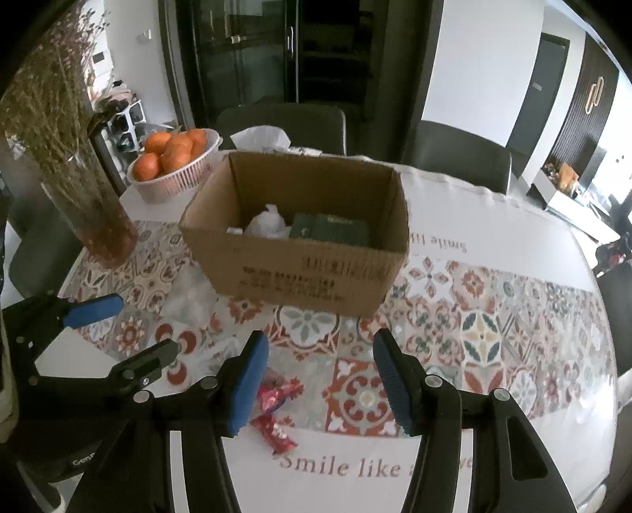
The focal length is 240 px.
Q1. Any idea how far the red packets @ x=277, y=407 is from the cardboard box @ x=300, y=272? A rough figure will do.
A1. 16 cm

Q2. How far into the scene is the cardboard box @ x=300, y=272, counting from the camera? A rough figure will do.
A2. 25 cm

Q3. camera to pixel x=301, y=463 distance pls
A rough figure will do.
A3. 22 cm

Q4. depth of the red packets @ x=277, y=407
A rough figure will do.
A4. 25 cm

